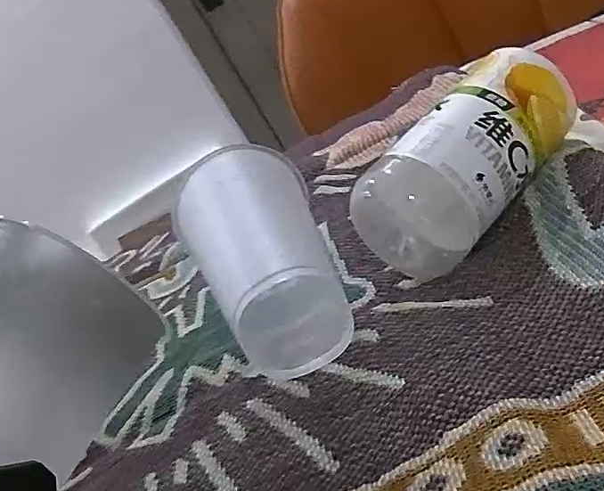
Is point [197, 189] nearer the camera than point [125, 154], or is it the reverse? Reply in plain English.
It's point [197, 189].
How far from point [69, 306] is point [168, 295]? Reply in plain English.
Best guess: 0.277m.
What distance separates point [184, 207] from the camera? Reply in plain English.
Its depth is about 0.394m.
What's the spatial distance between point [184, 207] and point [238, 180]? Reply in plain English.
The distance is about 0.044m.
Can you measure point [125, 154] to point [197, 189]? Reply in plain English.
1.492m or so.
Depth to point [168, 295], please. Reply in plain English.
The camera is 0.485m from point [168, 295].
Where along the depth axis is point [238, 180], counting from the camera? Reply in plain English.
I'd say 0.368m.
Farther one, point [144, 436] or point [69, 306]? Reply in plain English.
It's point [144, 436].
